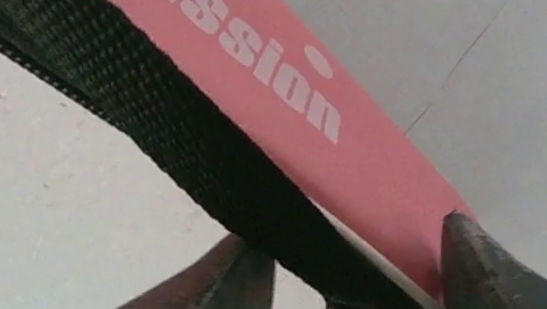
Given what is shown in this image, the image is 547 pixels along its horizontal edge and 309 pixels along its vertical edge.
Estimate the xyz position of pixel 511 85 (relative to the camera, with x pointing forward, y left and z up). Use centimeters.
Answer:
(26.3, -10.0, 2.9)

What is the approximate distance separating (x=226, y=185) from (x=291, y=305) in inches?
4.66

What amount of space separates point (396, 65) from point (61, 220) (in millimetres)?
129

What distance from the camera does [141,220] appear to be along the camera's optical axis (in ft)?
0.701

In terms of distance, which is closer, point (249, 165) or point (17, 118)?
point (249, 165)

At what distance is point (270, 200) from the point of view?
4.63 inches

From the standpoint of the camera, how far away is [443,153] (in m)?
0.250

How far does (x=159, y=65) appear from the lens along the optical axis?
10.6 centimetres

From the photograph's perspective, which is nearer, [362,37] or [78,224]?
[78,224]

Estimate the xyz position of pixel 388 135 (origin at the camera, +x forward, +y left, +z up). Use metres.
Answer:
(0.139, -0.025, 0.004)

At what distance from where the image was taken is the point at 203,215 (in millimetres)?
220

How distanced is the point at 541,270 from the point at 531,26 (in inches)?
4.10

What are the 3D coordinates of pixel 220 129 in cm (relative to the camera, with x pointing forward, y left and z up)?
(11.1, 0.8, 0.4)

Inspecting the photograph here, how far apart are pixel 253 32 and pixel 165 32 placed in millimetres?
21

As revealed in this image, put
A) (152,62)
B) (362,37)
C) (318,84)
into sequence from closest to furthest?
1. (152,62)
2. (318,84)
3. (362,37)

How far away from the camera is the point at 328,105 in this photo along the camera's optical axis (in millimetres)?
128

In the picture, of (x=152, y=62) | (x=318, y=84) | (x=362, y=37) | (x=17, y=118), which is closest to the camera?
(x=152, y=62)

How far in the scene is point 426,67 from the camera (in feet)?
0.824

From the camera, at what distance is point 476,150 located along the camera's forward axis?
0.255 meters

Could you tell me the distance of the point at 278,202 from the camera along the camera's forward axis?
0.385 ft

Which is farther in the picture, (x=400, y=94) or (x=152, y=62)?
(x=400, y=94)

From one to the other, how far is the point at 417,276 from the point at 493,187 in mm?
142

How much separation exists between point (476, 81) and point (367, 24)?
0.052 m
